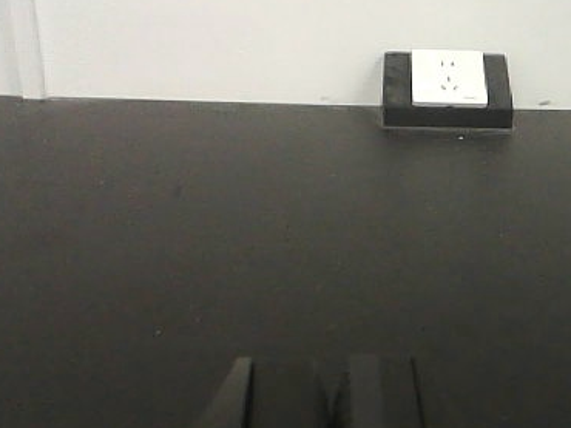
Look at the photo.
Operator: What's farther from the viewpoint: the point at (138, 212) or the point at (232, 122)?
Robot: The point at (232, 122)
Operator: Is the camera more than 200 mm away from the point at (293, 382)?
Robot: No
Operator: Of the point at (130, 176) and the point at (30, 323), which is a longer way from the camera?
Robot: The point at (130, 176)
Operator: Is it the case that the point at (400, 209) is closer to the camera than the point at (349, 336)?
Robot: No
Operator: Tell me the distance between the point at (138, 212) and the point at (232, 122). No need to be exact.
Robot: About 252 mm
